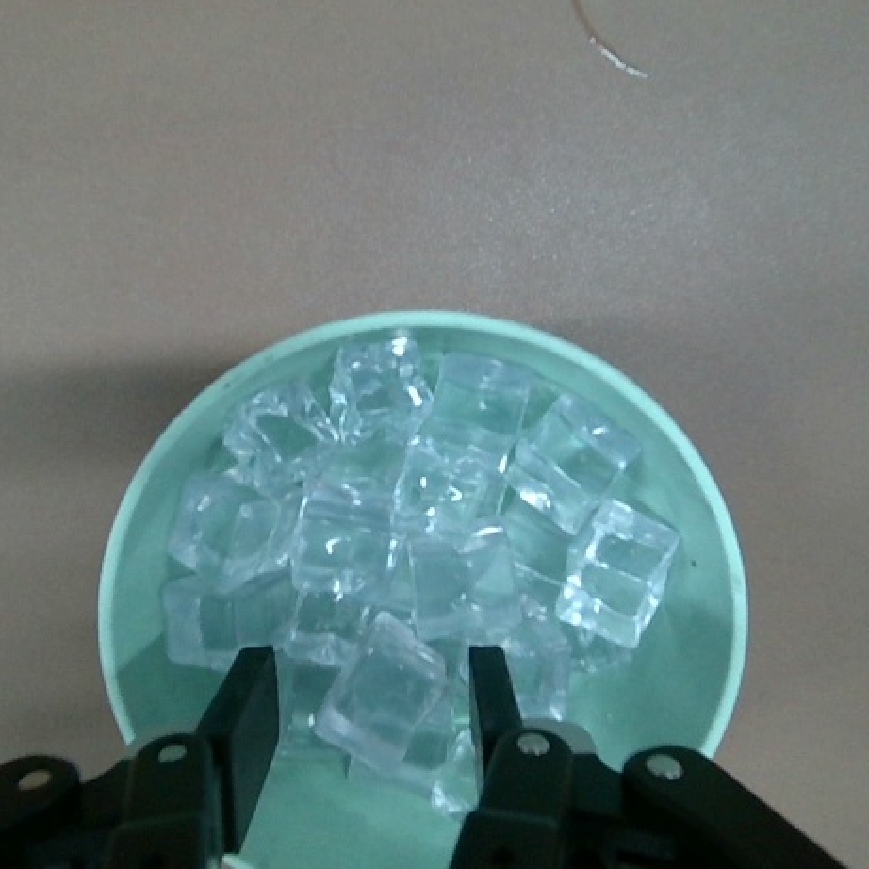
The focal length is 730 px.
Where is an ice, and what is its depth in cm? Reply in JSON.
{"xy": [568, 462], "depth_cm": 16.5}
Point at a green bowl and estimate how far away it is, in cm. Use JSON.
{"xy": [321, 820], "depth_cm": 17.1}
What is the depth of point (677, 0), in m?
0.182
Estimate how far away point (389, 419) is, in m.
0.162
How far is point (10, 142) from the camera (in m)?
0.187
